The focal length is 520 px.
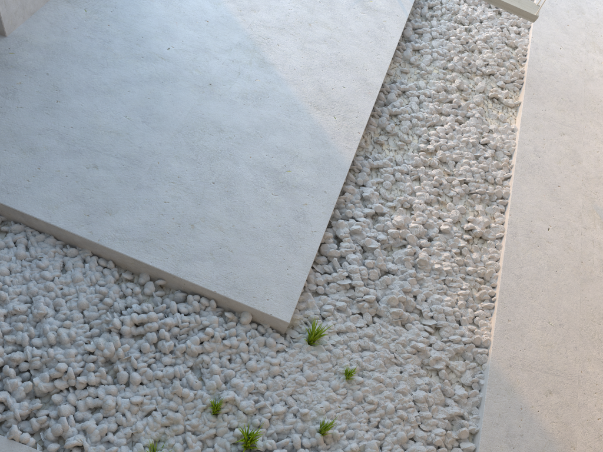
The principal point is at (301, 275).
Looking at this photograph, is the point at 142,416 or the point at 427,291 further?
the point at 427,291

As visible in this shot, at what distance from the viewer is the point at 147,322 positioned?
1878 millimetres

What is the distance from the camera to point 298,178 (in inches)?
91.0

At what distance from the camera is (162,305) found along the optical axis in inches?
75.3

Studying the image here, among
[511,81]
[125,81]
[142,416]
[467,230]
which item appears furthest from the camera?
[511,81]

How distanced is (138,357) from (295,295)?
24.2 inches

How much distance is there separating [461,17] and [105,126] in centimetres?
253

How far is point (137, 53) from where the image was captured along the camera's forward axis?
2.46 m

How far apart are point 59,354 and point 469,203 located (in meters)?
2.00

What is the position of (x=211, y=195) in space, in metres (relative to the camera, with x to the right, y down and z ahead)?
(-0.37, -0.33, 2.15)

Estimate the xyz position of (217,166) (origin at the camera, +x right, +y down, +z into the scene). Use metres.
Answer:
(-0.36, -0.47, 2.24)

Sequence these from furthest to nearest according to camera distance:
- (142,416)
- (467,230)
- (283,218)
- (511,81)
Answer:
(511,81) > (467,230) > (283,218) > (142,416)

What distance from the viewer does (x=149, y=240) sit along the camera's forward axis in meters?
1.97

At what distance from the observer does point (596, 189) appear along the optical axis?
2867mm

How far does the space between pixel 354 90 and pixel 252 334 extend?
1468 mm

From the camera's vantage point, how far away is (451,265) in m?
2.37

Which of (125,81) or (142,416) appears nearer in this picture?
(142,416)

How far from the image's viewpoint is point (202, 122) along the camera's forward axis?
234 cm

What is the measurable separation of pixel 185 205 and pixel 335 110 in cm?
98

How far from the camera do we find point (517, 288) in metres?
2.37

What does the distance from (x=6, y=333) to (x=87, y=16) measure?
1.64 meters

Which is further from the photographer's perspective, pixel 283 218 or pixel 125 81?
pixel 125 81

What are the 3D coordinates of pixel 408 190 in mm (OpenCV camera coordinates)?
(530, -418, 2565)
